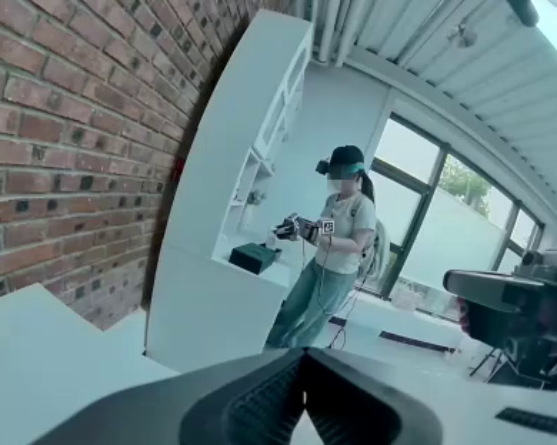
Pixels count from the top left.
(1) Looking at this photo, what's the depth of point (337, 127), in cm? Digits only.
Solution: 202.4
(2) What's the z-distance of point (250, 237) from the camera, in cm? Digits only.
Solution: 177.2
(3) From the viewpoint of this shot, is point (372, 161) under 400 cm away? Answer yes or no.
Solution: yes
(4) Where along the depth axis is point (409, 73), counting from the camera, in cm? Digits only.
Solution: 178.4
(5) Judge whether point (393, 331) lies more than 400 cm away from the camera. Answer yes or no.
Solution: no
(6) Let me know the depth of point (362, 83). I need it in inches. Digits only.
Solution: 76.9
